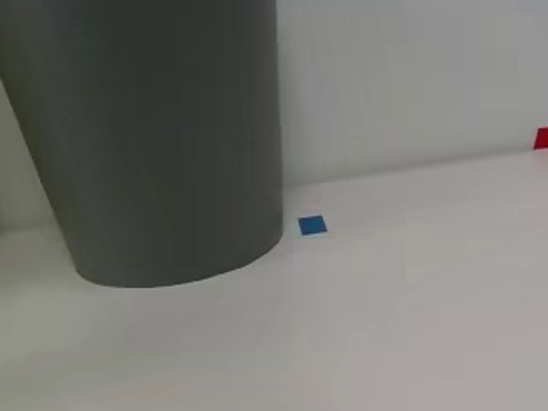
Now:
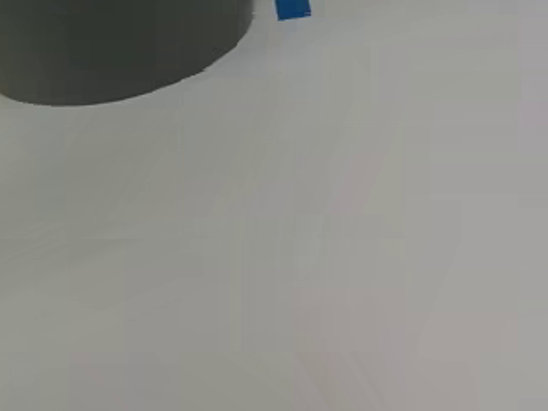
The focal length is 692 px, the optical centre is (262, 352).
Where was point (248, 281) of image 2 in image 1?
[289, 385]
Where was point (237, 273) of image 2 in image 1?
[280, 381]
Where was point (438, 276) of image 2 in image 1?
[432, 378]
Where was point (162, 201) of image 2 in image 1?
[220, 341]
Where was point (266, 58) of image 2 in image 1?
[294, 257]
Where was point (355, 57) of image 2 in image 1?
[362, 254]
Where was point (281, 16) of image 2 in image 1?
[304, 233]
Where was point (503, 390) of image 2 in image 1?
out of view
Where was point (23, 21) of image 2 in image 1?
[120, 225]
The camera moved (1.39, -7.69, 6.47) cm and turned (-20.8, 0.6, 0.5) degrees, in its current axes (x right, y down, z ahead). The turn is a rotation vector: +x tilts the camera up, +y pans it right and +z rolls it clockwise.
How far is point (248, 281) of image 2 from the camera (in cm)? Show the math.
Match in image 1: (289, 385)
Lens distortion: small
Without the rotation = (289, 385) rotated by (20.8, -0.6, -0.5) degrees = (282, 126)
Disparity in y = 126 − 281 = -155 px
Pixels from centre = 126 − 352 = -226 px
Depth = (focal length × move down − pixels from centre × move ahead) / disparity = (692 × (-7.69) − (-226) × 6.47) / (-155) = (-5321.48 − (-1462.22)) / (-155) = -3859.26 / (-155) = 24.9 cm
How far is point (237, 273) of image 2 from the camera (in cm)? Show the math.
Match in image 1: (280, 381)
Lens distortion: small
Without the rotation = (280, 381) rotated by (20.8, -0.6, -0.5) degrees = (273, 122)
Disparity in y = 122 − 273 = -151 px
Pixels from centre = 122 − 352 = -230 px
Depth = (focal length × move down − pixels from centre × move ahead) / disparity = (692 × (-7.69) − (-230) × 6.47) / (-151) = (-5321.48 − (-1488.1)) / (-151) = -3833.38 / (-151) = 25.4 cm
